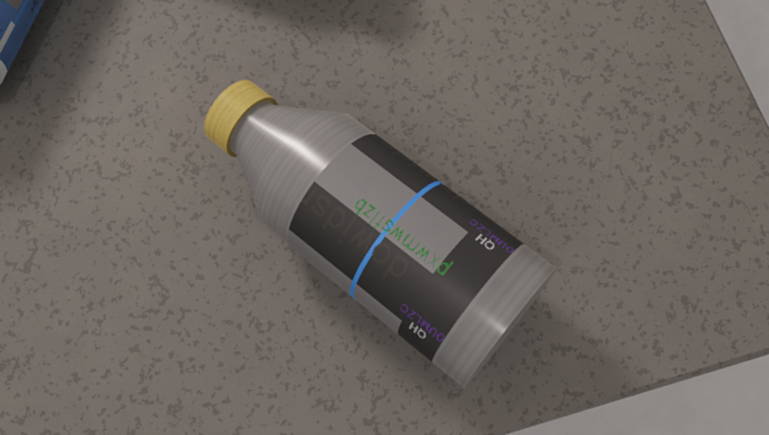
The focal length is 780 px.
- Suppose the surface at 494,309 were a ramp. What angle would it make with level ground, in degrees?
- 9 degrees
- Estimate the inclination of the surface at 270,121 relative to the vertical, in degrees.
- 61 degrees
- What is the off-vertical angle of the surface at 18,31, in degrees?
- 11 degrees
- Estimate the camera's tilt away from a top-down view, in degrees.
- 19 degrees
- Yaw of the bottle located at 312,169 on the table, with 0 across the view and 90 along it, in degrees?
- 40 degrees
